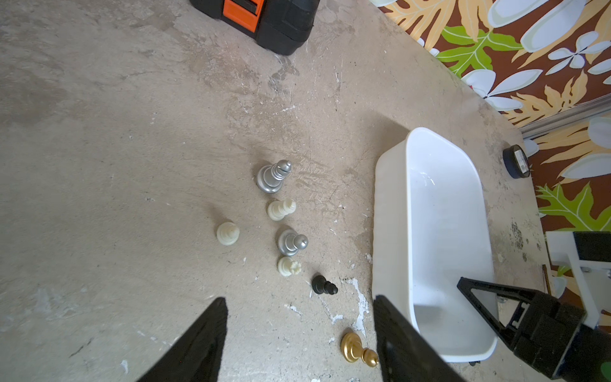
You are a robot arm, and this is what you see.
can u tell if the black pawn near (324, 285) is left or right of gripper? right
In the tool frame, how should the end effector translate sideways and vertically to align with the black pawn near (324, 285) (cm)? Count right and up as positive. [2.2, -9.3]
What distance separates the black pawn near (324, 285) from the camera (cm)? 21.6
